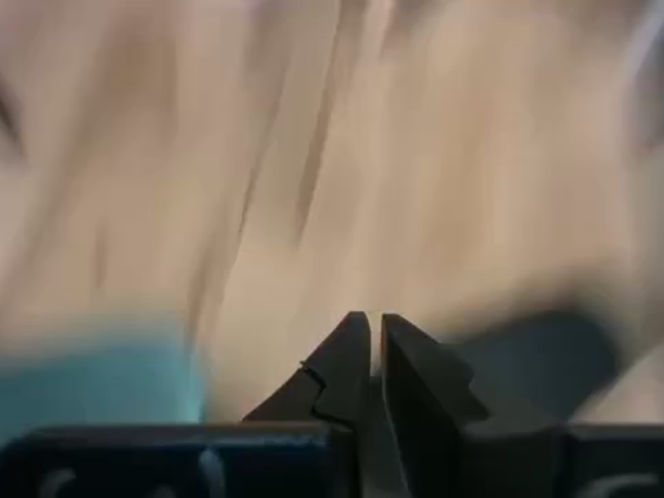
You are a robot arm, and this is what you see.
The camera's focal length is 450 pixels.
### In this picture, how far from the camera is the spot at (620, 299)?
0.392 meters

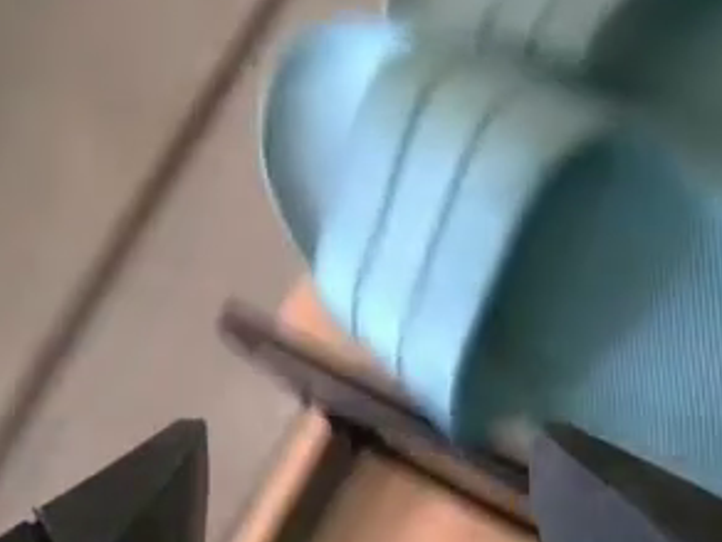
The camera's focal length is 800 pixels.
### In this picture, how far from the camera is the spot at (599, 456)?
0.093 meters

